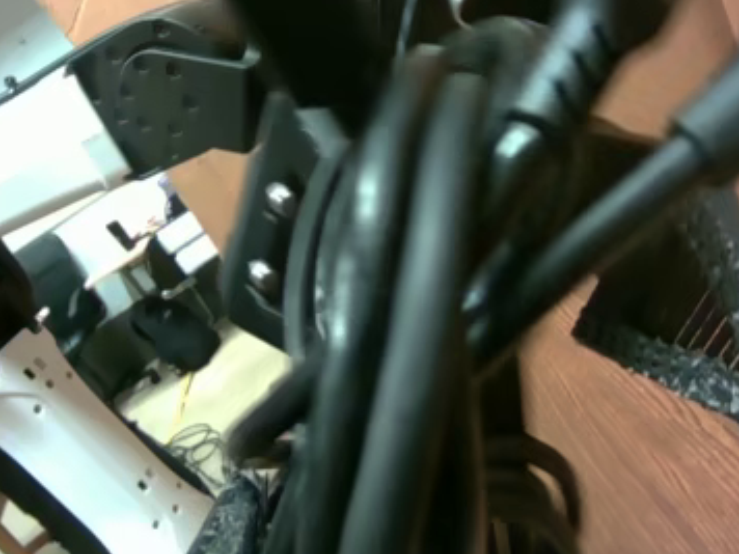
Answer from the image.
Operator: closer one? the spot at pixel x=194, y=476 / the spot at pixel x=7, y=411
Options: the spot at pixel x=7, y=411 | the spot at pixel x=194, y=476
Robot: the spot at pixel x=7, y=411
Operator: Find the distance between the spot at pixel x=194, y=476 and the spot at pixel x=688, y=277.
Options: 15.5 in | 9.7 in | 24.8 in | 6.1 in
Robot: 15.5 in
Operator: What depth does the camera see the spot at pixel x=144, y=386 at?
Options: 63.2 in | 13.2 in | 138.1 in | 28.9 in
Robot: 138.1 in
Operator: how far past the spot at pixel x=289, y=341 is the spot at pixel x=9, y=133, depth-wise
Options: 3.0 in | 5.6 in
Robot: 5.6 in
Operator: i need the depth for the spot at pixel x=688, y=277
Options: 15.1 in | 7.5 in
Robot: 7.5 in
